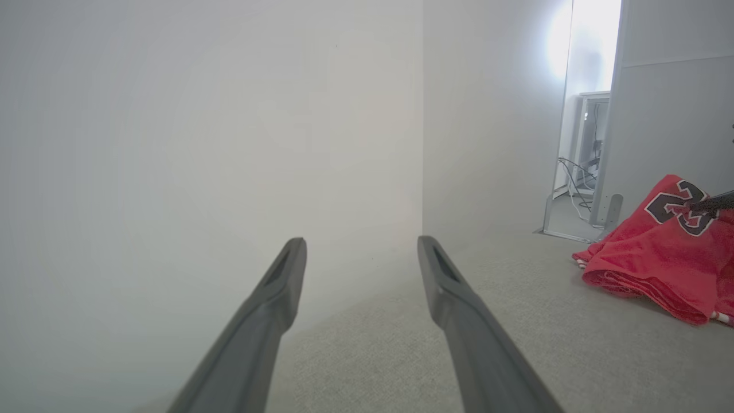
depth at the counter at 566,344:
26 cm
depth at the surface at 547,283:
36 cm
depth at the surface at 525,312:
31 cm
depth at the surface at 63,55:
23 cm
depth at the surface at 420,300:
35 cm
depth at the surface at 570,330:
28 cm
